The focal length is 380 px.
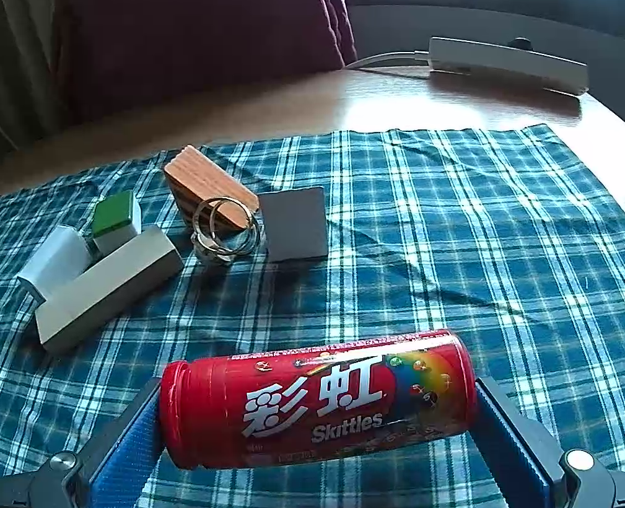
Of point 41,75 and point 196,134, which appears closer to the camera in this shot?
point 196,134

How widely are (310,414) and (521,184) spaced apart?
211 millimetres

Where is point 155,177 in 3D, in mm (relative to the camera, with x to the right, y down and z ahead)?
(-123, -61, 278)

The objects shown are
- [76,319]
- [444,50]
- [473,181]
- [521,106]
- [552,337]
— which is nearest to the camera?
[552,337]

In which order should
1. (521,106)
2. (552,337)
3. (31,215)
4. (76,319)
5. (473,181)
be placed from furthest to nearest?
(521,106)
(31,215)
(473,181)
(76,319)
(552,337)

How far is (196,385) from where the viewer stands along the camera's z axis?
0.094 metres

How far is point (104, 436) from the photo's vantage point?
0.074 m

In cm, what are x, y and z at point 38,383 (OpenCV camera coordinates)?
(-14.3, 6.5, 15.2)

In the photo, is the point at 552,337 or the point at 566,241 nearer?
the point at 552,337

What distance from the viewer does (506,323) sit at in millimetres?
152

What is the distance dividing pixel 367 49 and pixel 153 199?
487 mm

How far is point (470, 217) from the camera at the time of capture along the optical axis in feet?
0.657

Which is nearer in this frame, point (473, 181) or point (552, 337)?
point (552, 337)

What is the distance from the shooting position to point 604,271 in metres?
0.161

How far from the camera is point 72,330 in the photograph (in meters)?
0.166

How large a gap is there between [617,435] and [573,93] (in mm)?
393

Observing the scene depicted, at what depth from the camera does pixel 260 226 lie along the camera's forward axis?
21.7 centimetres

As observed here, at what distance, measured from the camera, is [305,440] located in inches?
3.52

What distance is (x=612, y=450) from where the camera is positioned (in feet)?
0.327

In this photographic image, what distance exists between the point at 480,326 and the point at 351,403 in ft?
0.292

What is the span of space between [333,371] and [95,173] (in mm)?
309

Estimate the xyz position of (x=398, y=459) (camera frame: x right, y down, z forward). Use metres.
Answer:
(0.030, 0.072, 0.118)

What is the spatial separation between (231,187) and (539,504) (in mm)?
216
